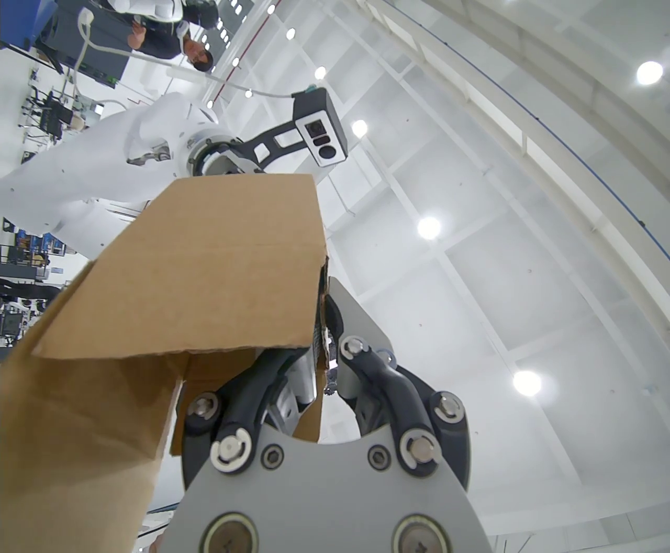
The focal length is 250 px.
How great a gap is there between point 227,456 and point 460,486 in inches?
2.08

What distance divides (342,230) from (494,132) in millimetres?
3448

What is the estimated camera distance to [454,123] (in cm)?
451.9

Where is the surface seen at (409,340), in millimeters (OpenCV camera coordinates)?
(1690, 1168, 5082)

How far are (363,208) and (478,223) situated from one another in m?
2.454

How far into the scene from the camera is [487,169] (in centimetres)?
422.7

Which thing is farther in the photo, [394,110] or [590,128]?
[394,110]

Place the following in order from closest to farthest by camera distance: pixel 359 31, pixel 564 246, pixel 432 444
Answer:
pixel 432 444 → pixel 564 246 → pixel 359 31

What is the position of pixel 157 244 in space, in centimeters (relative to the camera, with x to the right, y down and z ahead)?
(-6.6, -1.5, 9.6)

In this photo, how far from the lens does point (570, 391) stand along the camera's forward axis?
12.658 ft

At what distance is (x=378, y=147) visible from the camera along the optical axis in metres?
5.688

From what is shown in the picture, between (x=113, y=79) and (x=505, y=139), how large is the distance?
7.072 metres

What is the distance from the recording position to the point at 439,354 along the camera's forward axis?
188.81 inches

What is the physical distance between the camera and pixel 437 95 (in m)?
4.697

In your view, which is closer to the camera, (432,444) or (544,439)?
(432,444)

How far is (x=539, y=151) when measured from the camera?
352.1 cm

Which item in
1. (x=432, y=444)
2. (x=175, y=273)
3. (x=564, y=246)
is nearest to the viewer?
(x=432, y=444)

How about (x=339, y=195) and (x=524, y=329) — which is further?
(x=339, y=195)

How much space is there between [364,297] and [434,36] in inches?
194.85

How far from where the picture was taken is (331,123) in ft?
0.751

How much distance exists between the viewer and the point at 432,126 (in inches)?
194.26

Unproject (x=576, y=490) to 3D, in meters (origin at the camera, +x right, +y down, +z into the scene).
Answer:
(4.447, 3.692, 3.863)

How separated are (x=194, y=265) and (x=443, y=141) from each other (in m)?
5.750
